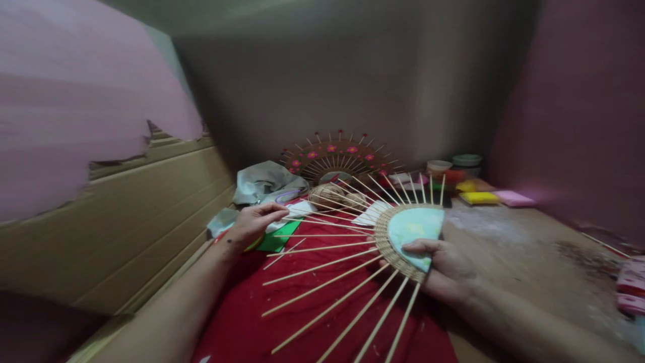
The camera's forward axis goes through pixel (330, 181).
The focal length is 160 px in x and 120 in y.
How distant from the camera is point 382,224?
0.265 m

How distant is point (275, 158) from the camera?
1.761ft

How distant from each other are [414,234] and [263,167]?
0.468 m

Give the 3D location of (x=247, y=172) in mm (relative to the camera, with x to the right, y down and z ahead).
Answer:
(-250, -36, 481)

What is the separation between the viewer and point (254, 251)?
12.68 inches

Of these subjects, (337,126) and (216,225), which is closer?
(216,225)

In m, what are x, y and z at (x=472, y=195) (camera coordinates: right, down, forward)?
(0.335, 0.045, 0.378)

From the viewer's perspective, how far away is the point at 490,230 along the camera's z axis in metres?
0.293

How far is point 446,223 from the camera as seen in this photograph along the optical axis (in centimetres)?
32.1

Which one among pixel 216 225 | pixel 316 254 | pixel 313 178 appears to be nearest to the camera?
pixel 316 254

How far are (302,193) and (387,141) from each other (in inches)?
13.30

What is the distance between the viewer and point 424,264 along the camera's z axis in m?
0.199

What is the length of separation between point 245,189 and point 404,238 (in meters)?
0.426

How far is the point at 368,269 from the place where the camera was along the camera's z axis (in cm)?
24.7

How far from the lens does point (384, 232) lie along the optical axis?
0.250 meters

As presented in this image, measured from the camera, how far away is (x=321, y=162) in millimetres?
529

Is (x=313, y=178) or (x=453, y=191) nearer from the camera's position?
(x=453, y=191)

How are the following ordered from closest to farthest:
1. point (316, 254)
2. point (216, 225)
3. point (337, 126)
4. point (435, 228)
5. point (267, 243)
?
point (435, 228), point (316, 254), point (267, 243), point (216, 225), point (337, 126)

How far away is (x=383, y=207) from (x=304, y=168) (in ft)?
0.990

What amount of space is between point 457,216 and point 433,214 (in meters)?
0.117

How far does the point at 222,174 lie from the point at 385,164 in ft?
1.611

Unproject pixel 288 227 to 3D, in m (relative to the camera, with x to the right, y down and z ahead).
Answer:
(-0.101, 0.147, 0.377)

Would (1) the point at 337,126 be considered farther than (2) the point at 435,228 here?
Yes
